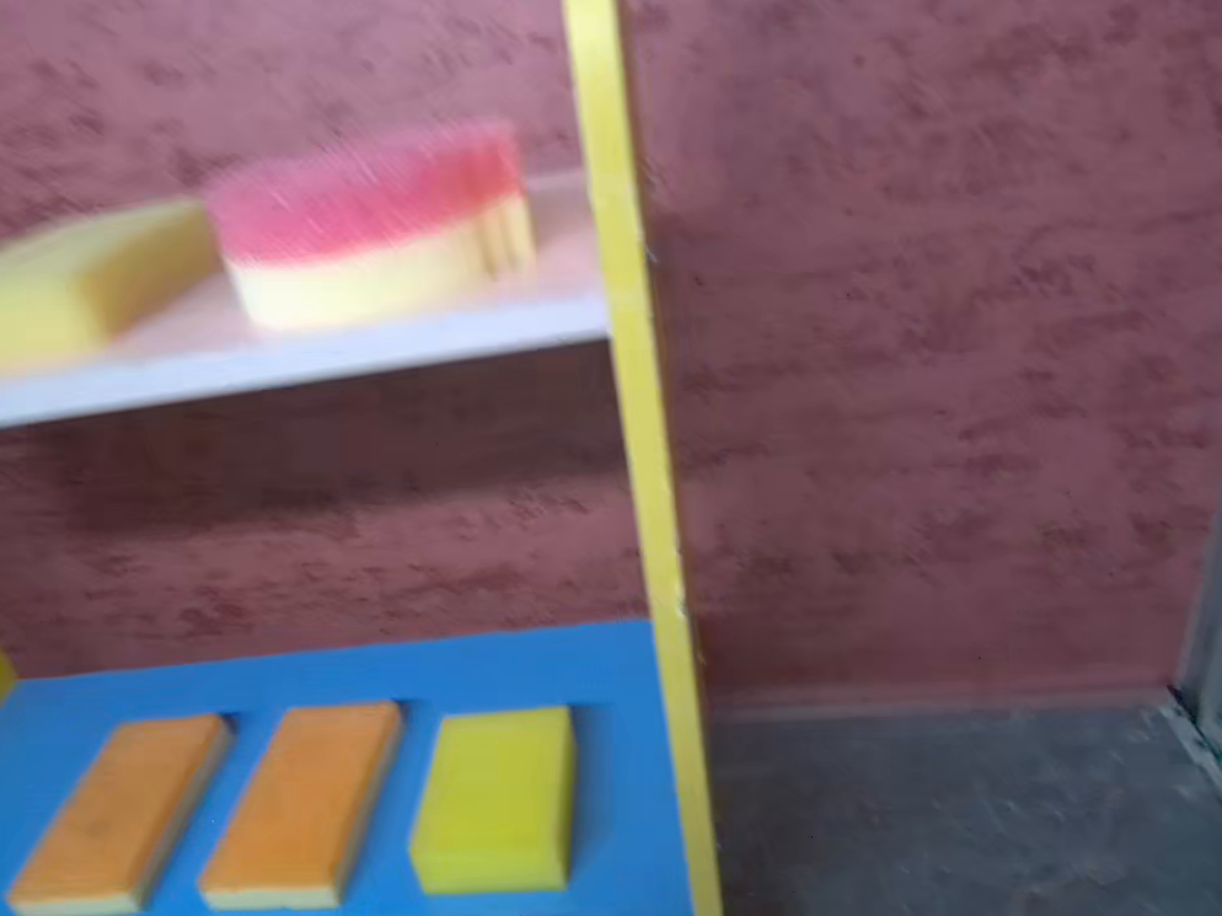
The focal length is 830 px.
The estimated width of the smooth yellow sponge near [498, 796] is 7 cm.
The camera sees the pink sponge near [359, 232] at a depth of 25 cm.
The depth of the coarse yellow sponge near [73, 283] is 27 cm.
